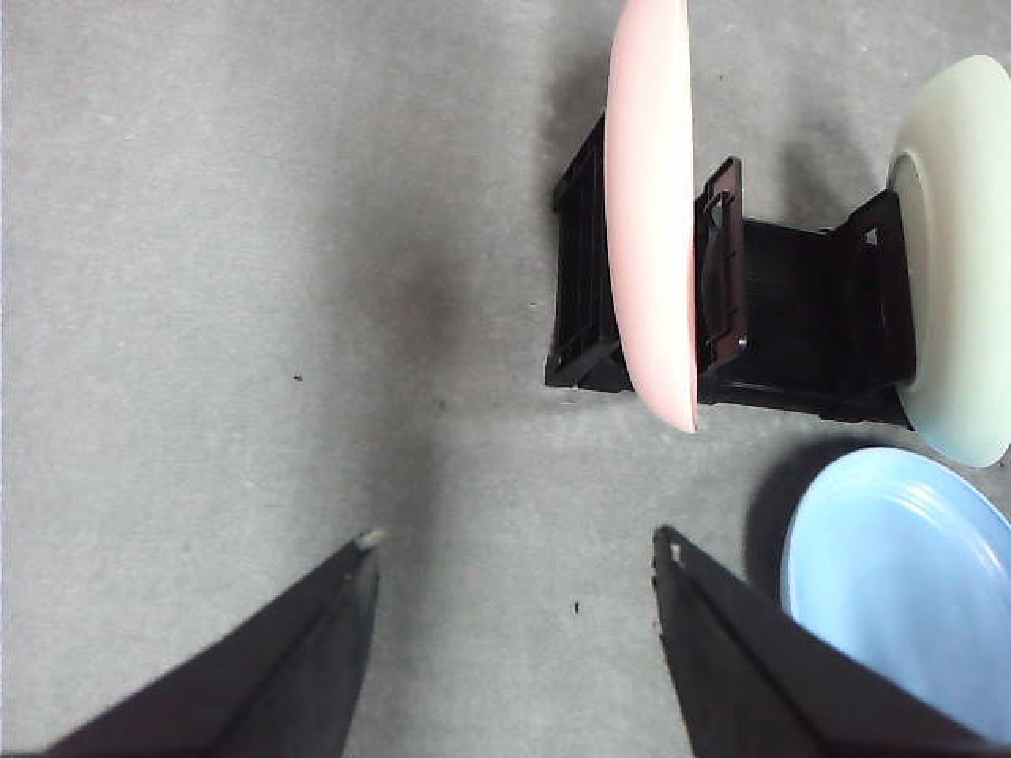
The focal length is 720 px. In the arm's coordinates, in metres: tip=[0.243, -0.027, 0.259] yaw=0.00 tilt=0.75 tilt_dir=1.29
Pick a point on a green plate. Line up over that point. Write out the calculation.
Green plate: pixel (956, 269)
Going straight down, the gripper lands at: (394, 615)
Offset right in the picture: about 0.218 m
Offset up in the picture: about 0.137 m
Picture right, in the arm's axes = (cos(yaw), sin(yaw)) = (cos(0.00), sin(0.00)) = (1.000, 0.000)
Picture up, in the arm's axes = (-sin(yaw), cos(yaw)) = (0.000, 1.000)
Move = offset right * picture right + offset up * picture up = 0.218 * (1.000, 0.000) + 0.137 * (0.000, 1.000) = (0.218, 0.137) m
New position = tip + move = (0.243, -0.027) + (0.218, 0.137) = (0.461, 0.110) m
Length of the move = sqrt(0.218^2 + 0.137^2) = 0.257 m
Lined up to begin with (within 0.02 m)? 0.257 >= 0.02, so no
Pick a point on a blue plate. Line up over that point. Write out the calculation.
Blue plate: pixel (901, 585)
Going straight down, the gripper lands at: (394, 615)
Offset right in the picture: about 0.283 m
Offset up in the picture: about 0.018 m
Picture right, in the arm's axes = (cos(yaw), sin(yaw)) = (cos(0.00), sin(0.00)) = (1.000, 0.000)
Picture up, in the arm's axes = (-sin(yaw), cos(yaw)) = (0.000, 1.000)
Move = offset right * picture right + offset up * picture up = 0.283 * (1.000, 0.000) + 0.018 * (0.000, 1.000) = (0.283, 0.018) m
New position = tip + move = (0.243, -0.027) + (0.283, 0.018) = (0.526, -0.009) m
Length of the move = sqrt(0.283^2 + 0.018^2) = 0.284 m
Lined up to begin with (within 0.02 m)? 0.284 >= 0.02, so no
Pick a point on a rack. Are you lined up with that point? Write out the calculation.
Rack: pixel (790, 316)
Going straight down, the gripper lands at: (394, 615)
Offset right in the picture: about 0.226 m
Offset up in the picture: about 0.173 m
Picture right, in the arm's axes = (cos(yaw), sin(yaw)) = (cos(0.00), sin(0.00)) = (1.000, 0.000)
Picture up, in the arm's axes = (-sin(yaw), cos(yaw)) = (0.000, 1.000)
Move = offset right * picture right + offset up * picture up = 0.226 * (1.000, 0.000) + 0.173 * (0.000, 1.000) = (0.226, 0.173) m
New position = tip + move = (0.243, -0.027) + (0.226, 0.173) = (0.469, 0.146) m
Length of the move = sqrt(0.226^2 + 0.173^2) = 0.285 m
Lined up (within 0.02 m)? 0.285 >= 0.02, so no
